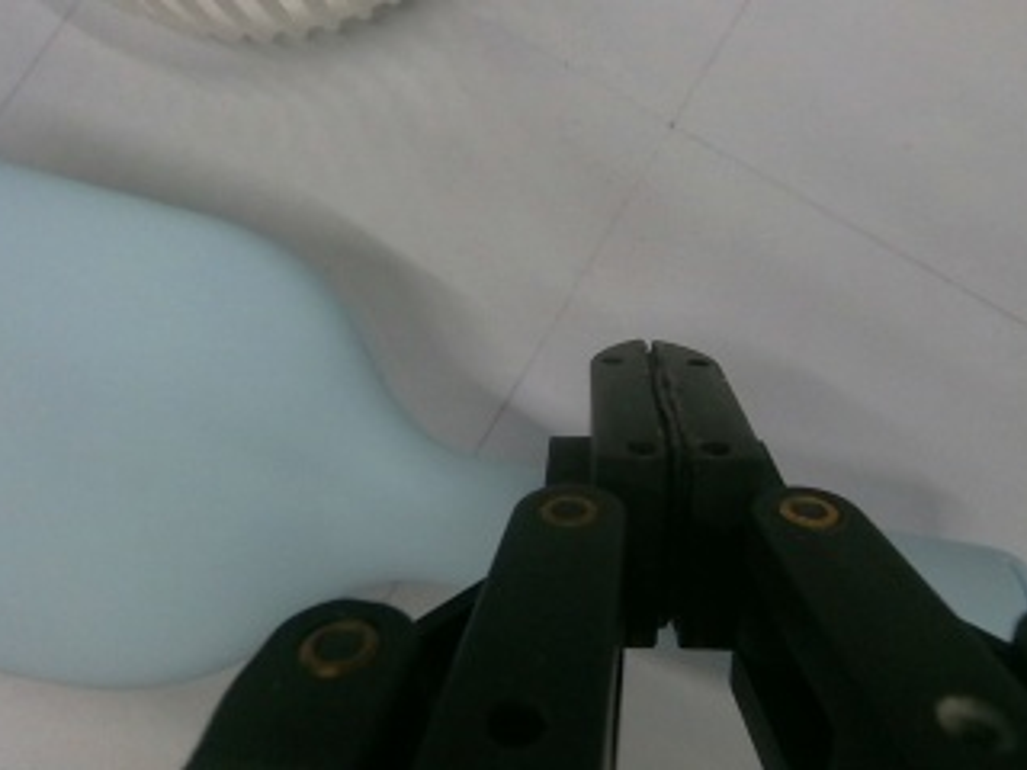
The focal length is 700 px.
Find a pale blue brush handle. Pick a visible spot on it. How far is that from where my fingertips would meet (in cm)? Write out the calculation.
Where the fingertips would meet: at (648, 425), depth ≈ 11.2 cm
Pale blue brush handle: at (181, 473), depth ≈ 9.7 cm
Ahead = object depth - fingertip depth = 9.7 - 11.2 = -1.5 cm
Right of the fingertips ≈ -6.6 cm
Down from the fingertips ≈ 0.6 cm
Distance = sqrt(ahead^2 + right^2 + down^2) = sqrt((-1.5)^2 + (-6.6)^2 + 0.6^2) = 6.8 cm
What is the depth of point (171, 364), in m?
0.098
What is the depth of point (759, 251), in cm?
14.0
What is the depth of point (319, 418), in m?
0.102
